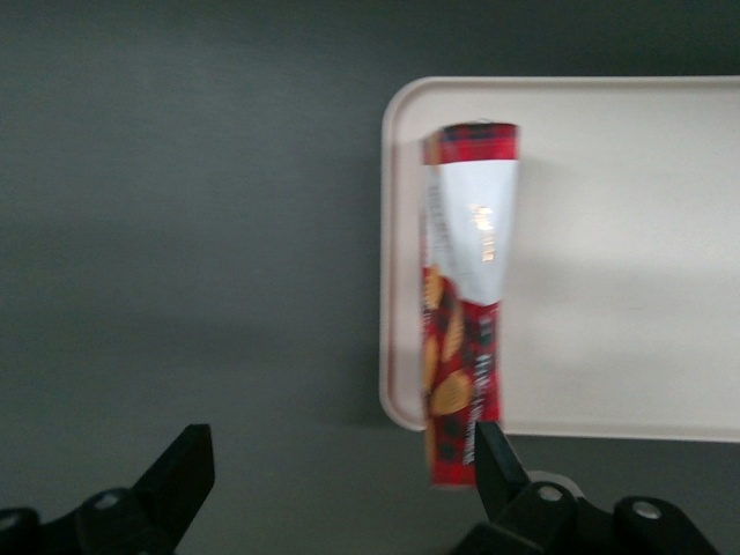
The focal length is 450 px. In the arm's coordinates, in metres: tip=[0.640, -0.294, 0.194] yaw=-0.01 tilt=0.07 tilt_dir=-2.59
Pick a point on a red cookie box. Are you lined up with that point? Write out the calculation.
Red cookie box: pixel (465, 296)
Spot straight below the gripper: (370, 301)
Error right in the image ≈ 0.051 m
Error up in the image ≈ 0.038 m
Image right, in the arm's axes = (cos(yaw), sin(yaw)) = (cos(-0.01), sin(-0.01)) = (1.000, -0.010)
Image up, in the arm's axes = (-sin(yaw), cos(yaw)) = (0.010, 1.000)
Move = error right × image right + error up × image up = 0.051 × (1.000, -0.010) + 0.038 × (0.010, 1.000) = (0.051, 0.037) m
Target = tip + move = (0.640, -0.294) + (0.051, 0.037) = (0.691, -0.257) m
Length of the move = √(0.051² + 0.037²) = 0.063 m
Lined up (within 0.02 m)? 0.063 ≥ 0.02, so no
